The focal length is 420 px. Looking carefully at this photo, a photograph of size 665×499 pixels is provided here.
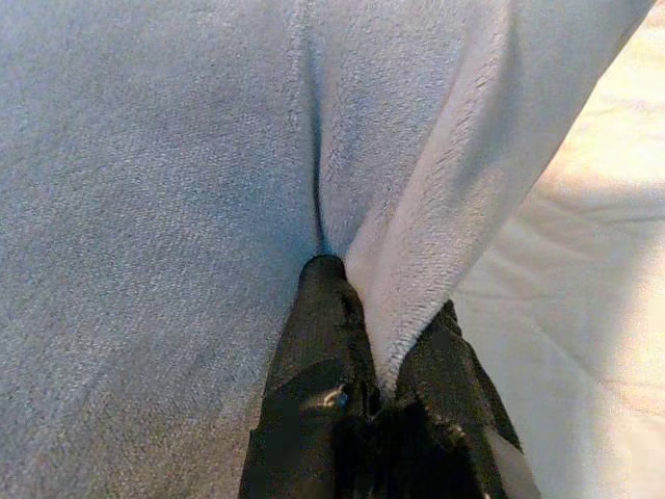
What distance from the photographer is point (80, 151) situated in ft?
0.274

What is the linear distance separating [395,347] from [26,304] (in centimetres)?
6.5

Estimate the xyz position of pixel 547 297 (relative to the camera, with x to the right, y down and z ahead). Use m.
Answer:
(0.134, 0.033, 0.262)

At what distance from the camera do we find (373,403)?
61 mm

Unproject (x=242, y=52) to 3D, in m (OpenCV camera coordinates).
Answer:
(-0.019, -0.041, 0.089)

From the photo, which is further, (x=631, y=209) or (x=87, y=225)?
(x=631, y=209)

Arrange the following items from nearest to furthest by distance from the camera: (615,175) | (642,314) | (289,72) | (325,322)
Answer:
1. (325,322)
2. (289,72)
3. (642,314)
4. (615,175)

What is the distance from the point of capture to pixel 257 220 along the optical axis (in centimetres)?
9.0

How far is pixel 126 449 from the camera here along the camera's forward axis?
71 mm

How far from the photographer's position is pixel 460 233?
6.7cm

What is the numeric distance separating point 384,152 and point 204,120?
1.51 inches

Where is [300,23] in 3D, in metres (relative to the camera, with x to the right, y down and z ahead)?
(-0.007, -0.047, 0.090)

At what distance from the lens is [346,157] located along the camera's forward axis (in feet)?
0.293

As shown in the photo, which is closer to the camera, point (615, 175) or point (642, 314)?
point (642, 314)

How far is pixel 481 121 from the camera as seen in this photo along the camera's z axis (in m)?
0.076

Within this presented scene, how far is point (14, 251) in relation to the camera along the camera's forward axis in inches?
3.02

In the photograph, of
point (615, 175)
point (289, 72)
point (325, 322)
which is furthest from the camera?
point (615, 175)

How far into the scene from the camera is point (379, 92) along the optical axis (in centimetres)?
8.8

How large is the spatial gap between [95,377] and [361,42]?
0.083 meters

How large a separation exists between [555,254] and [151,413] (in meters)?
0.276

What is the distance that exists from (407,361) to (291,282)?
0.036m

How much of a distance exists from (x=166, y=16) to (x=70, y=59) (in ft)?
0.073

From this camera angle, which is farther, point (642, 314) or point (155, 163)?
point (642, 314)
